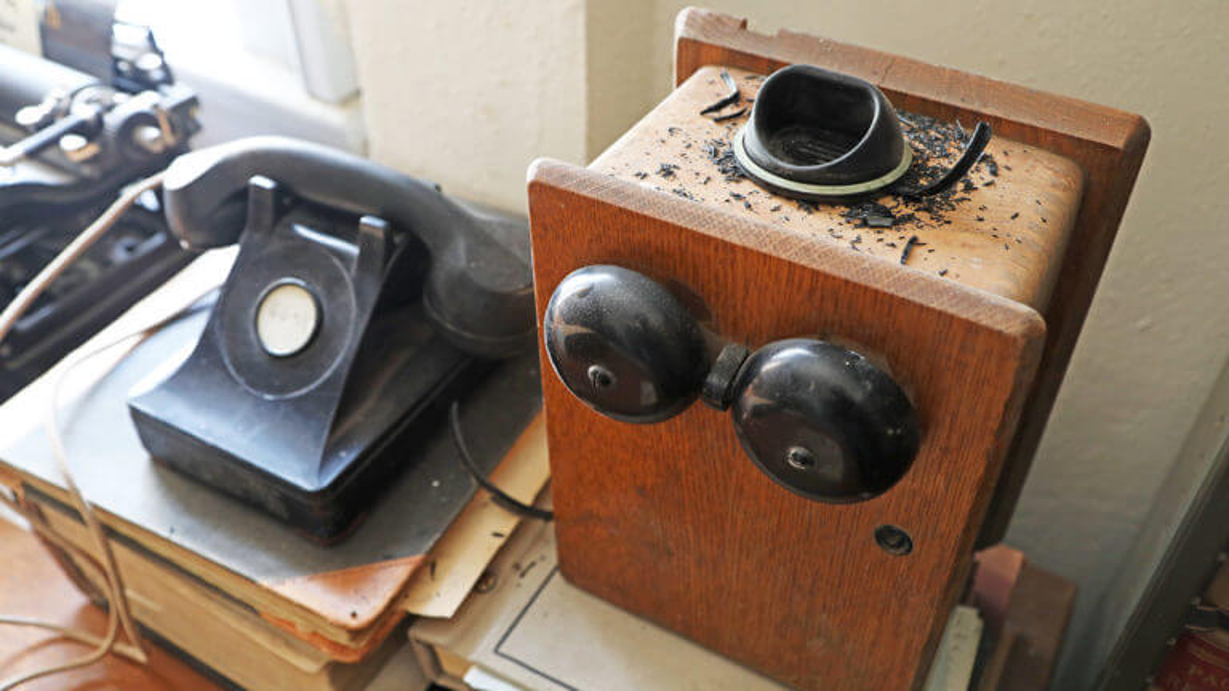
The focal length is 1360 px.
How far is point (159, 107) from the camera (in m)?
0.844
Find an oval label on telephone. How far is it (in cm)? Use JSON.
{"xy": [287, 319], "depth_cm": 71.9}
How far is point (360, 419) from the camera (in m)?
0.698
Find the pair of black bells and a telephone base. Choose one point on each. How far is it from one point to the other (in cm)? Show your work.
Pair of black bells: at (764, 387), depth ≈ 49.3 cm
Telephone base: at (352, 445), depth ≈ 68.6 cm
Offset across the image ≈ 19.0 cm
Depth offset = 68.6 - 49.3 = 19.3 cm
Distance = √(offset across the image² + depth offset²) = √(19.0² + 19.3²) = 27.1 cm
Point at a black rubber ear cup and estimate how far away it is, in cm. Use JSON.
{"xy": [821, 136], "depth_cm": 57.4}
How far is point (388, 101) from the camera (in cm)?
87.6
